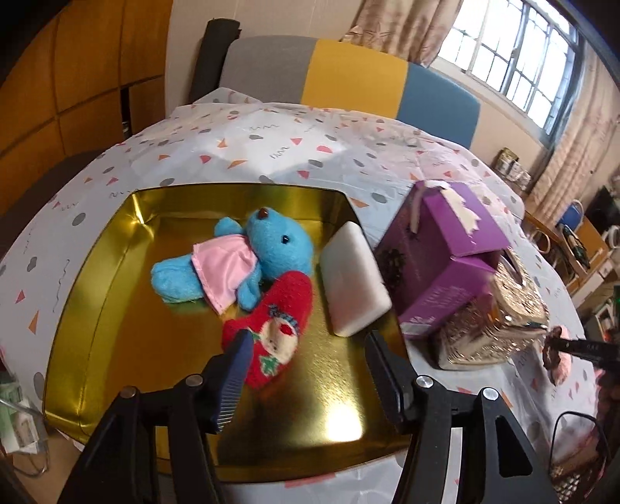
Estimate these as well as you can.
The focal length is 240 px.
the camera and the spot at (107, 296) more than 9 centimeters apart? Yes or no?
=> yes
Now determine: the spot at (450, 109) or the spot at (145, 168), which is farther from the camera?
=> spot at (450, 109)
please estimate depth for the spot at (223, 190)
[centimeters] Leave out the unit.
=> 26.6
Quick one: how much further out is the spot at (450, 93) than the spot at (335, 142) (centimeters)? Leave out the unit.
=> 13.5
